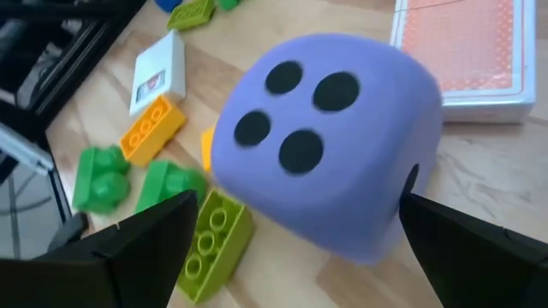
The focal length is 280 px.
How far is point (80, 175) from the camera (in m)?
0.265
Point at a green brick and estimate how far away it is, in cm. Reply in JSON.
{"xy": [101, 187], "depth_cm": 25.2}
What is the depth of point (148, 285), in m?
0.074
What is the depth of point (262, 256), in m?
0.177
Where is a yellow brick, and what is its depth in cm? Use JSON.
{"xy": [157, 125], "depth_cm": 25.1}
